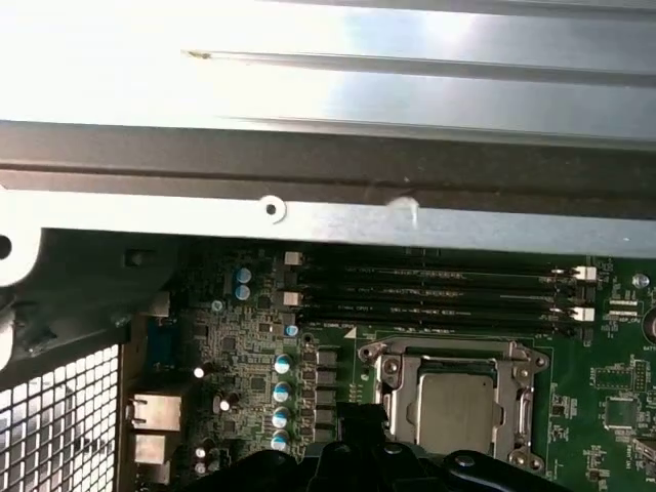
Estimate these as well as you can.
- What depth would a depth sensor at the camera report for the point at column 546, row 84? Give it in cm. Answer in a sentence.
- The point at column 546, row 84 has a depth from the camera of 24 centimeters.
- Say how much deeper the point at column 556, row 113 sits than the point at column 48, row 244. Give it in cm. Answer in a sentence.
- The distance from the camera to the point at column 556, row 113 exceeds that to the point at column 48, row 244 by 17 centimeters.
- camera to the point at column 141, row 466 longer than camera to the point at column 87, row 293? Return a boolean.
- true
- does the point at column 400, row 65 exceed 11 centimeters in distance from the camera
Return a boolean.
- true
